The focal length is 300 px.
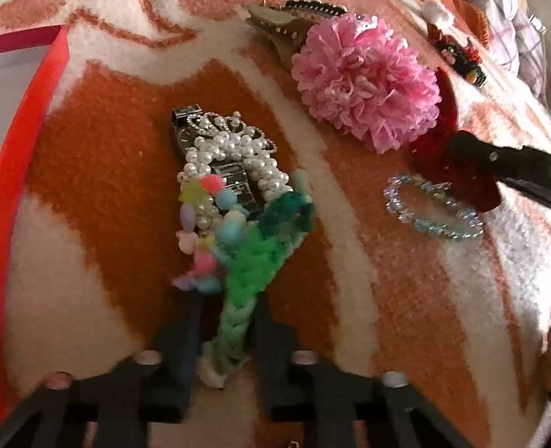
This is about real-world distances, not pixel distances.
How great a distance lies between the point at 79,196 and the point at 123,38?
0.14 metres

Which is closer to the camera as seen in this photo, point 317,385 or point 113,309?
point 317,385

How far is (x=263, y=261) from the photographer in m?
0.11

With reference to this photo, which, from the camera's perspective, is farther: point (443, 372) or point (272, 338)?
point (443, 372)

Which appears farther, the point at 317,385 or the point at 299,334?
the point at 299,334

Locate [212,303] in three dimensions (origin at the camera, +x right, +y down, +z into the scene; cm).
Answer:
(-2.5, 3.2, 11.6)

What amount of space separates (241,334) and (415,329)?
8.4cm

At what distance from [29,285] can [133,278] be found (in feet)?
0.15

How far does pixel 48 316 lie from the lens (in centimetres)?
8.8

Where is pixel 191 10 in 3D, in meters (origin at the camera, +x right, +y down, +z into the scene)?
(-0.065, -0.187, 0.205)

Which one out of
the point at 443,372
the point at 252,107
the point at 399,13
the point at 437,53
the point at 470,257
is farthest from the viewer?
the point at 399,13

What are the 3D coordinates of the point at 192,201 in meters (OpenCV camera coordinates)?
(-0.036, -0.010, 0.127)

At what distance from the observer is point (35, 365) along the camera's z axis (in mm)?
77

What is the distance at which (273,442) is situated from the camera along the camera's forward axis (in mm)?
101

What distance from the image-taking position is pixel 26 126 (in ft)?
0.31

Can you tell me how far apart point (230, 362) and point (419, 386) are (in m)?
0.09

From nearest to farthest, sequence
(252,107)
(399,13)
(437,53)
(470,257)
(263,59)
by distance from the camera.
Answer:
(470,257), (252,107), (263,59), (437,53), (399,13)

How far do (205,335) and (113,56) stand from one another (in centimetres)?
18.6

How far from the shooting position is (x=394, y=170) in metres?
0.17

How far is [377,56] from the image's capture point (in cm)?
14.9

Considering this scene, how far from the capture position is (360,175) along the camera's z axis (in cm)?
16.5

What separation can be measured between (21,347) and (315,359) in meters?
0.11

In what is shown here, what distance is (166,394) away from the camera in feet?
0.21
